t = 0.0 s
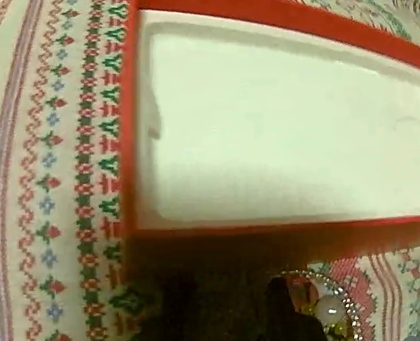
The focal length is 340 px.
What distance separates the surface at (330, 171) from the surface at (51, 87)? About 0.118 m
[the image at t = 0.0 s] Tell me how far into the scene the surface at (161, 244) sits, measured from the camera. About 0.073 m
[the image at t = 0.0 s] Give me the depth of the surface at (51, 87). About 0.134 m
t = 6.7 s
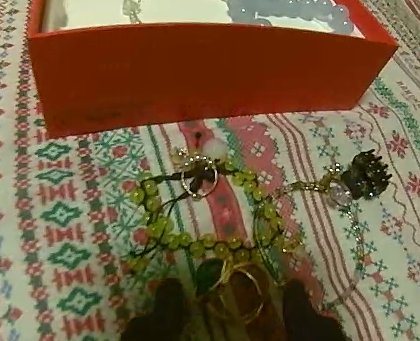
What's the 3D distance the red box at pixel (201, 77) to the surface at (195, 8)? About 0.049 m
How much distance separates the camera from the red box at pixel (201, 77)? About 0.145 m
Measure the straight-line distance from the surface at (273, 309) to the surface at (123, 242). About 0.065 m
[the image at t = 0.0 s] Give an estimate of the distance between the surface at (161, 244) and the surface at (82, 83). About 0.099 m
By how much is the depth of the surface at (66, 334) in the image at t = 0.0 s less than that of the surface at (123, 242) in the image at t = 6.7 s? 0.032 m
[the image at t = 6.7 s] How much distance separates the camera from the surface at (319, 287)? About 0.137 m
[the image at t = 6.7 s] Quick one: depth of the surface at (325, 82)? About 0.172 m
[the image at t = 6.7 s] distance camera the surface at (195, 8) About 0.164 m
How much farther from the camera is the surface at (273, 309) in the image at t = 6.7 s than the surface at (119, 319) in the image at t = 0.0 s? 0.021 m
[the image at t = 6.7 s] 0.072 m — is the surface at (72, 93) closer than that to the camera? Nope
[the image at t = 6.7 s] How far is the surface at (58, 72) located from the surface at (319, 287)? About 0.139 m
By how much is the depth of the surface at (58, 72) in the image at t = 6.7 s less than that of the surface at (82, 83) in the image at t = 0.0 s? 0.024 m
